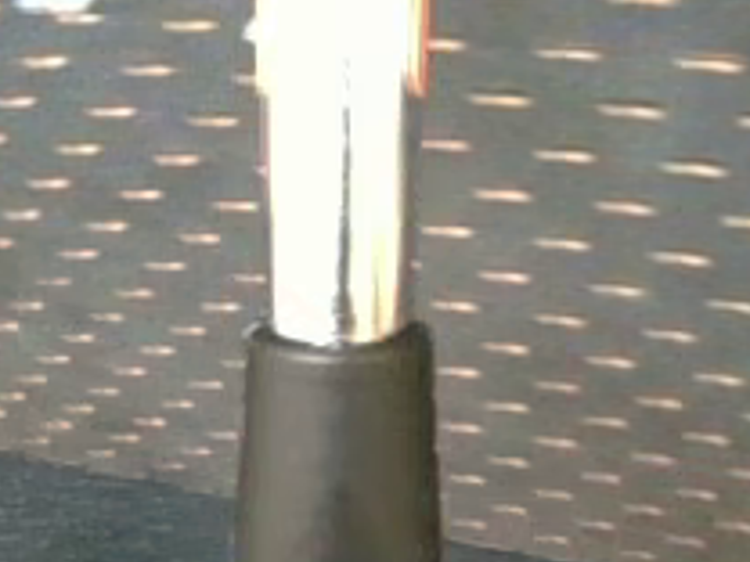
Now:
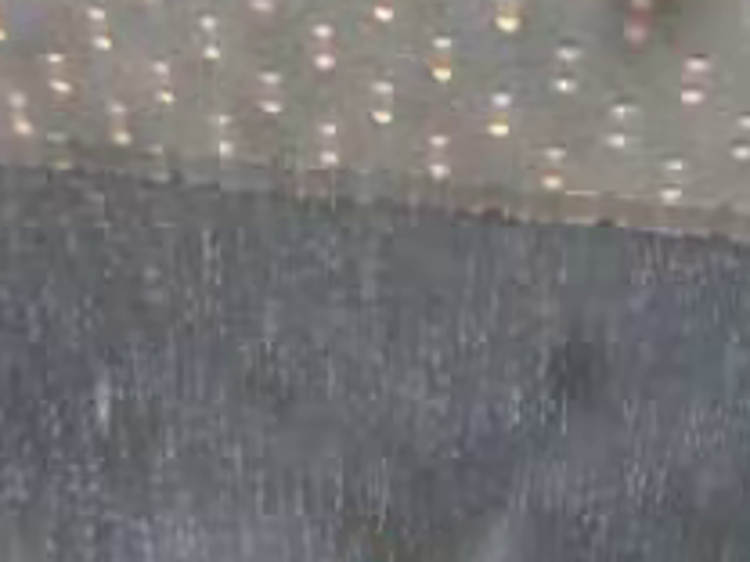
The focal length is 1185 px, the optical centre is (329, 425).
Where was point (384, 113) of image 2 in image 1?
hidden
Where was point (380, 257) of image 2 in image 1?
out of view
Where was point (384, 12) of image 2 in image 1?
hidden
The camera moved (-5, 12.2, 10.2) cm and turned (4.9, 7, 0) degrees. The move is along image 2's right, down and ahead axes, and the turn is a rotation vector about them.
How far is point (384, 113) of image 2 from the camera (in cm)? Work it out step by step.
Same point in image 1: hidden, so can't triangulate
Estimated depth ~ 26.9 cm
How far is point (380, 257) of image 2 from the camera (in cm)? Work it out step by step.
Same point in image 1: out of view, so can't triangulate
Estimated depth ~ 27.7 cm
